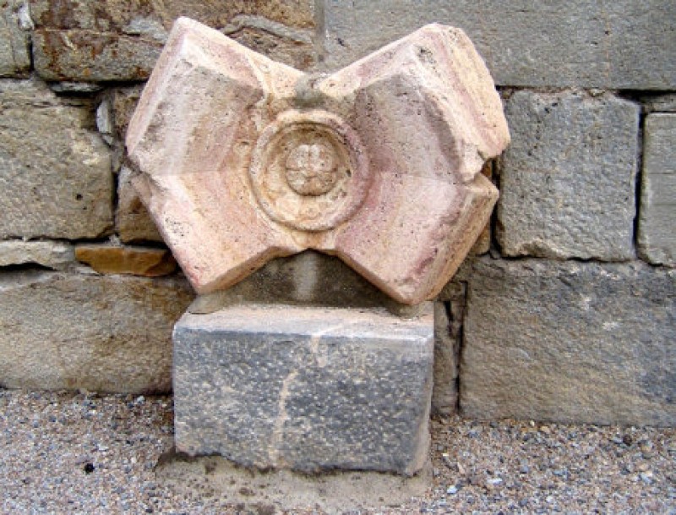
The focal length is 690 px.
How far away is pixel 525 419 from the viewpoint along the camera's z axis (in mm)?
2209

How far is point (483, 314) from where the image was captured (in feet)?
7.06

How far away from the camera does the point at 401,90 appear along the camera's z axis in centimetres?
162

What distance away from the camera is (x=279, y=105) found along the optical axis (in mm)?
1775

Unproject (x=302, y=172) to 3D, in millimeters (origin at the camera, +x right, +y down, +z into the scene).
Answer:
(-91, -223, 1795)

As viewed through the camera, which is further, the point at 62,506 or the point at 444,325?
the point at 444,325

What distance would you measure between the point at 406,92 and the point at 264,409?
87 centimetres

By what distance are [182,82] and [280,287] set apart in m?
0.59

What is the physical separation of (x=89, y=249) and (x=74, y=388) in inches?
19.8

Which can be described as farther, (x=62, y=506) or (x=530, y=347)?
(x=530, y=347)

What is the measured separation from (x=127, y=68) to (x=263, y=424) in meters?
1.13

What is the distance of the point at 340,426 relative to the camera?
69.3 inches

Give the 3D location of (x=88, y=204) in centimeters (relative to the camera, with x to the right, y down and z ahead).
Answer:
(-80, -17, 221)

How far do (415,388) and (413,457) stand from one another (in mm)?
196

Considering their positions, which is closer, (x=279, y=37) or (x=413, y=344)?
(x=413, y=344)

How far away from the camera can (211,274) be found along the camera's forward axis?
5.67 feet

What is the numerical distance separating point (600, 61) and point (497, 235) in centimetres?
57

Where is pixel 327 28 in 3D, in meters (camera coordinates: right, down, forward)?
(-0.03, -0.67, 2.01)

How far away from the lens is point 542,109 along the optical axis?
1994mm

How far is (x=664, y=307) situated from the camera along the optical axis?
6.78 ft

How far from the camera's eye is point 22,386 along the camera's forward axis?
2.37 meters
